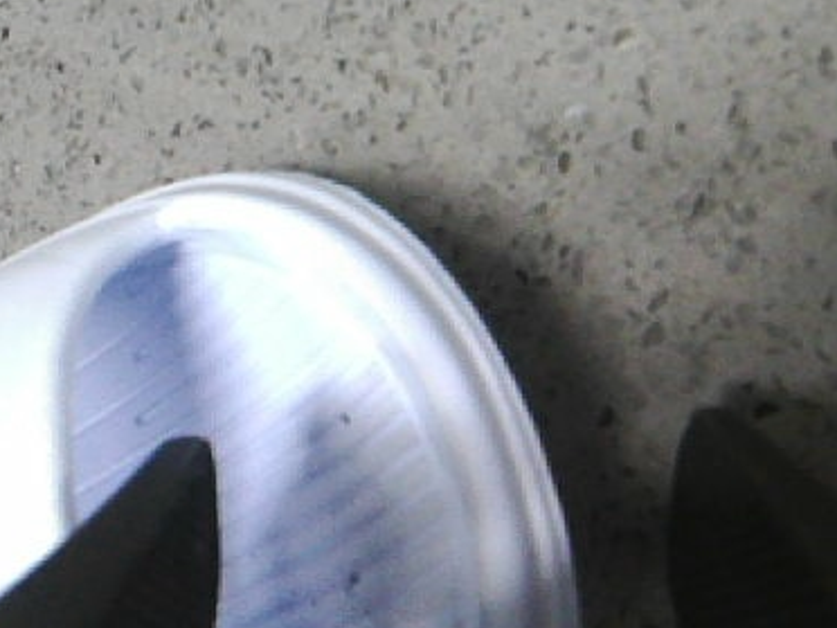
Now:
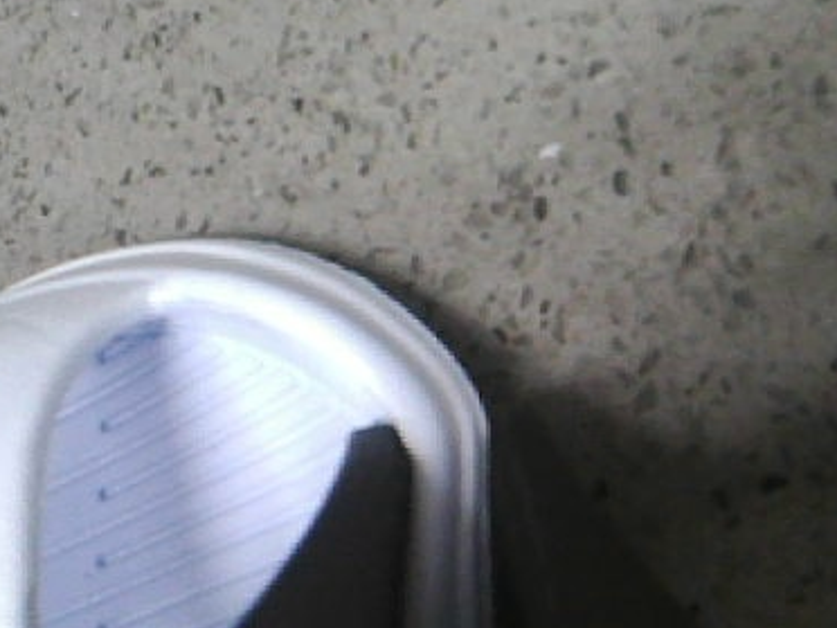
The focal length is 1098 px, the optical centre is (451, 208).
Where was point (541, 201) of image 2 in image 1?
[564, 156]
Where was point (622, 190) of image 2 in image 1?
[639, 146]
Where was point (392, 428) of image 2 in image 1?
moved
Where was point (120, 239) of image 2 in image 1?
[167, 184]
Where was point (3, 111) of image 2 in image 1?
[60, 67]
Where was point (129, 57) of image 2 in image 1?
[183, 19]
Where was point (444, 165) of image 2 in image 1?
[476, 122]
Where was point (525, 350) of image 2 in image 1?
[544, 289]
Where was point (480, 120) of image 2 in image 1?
[511, 81]
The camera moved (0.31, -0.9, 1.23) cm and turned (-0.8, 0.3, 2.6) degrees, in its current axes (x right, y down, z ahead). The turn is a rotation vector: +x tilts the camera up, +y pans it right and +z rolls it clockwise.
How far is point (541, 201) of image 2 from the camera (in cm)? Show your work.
Match in image 1: (564, 156)
Lens distortion: small
Corrected for the turn = (564, 156) rotated by (0.8, -0.3, -2.6) degrees = (555, 136)
Parallax in y = 136 − 201 = -65 px
Pixels from centre = 136 − 208 = -72 px
Depth = (focal length × move down − pixels from centre × move ahead) / parallax = (1098 × (-0.9) − (-72) × 1.23) / (-65) = (-988.2 − (-88.56)) / (-65) = -899.64 / (-65) = 13.8 cm
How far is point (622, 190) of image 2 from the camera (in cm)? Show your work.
Match in image 1: (639, 146)
Lens distortion: small
Corrected for the turn = (639, 146) rotated by (0.8, -0.3, -2.6) degrees = (630, 122)
Parallax in y = 122 − 190 = -68 px
Pixels from centre = 122 − 208 = -86 px
Depth = (focal length × move down − pixels from centre × move ahead) / parallax = (1098 × (-0.9) − (-86) × 1.23) / (-68) = (-988.2 − (-105.78)) / (-68) = -882.42 / (-68) = 13.0 cm
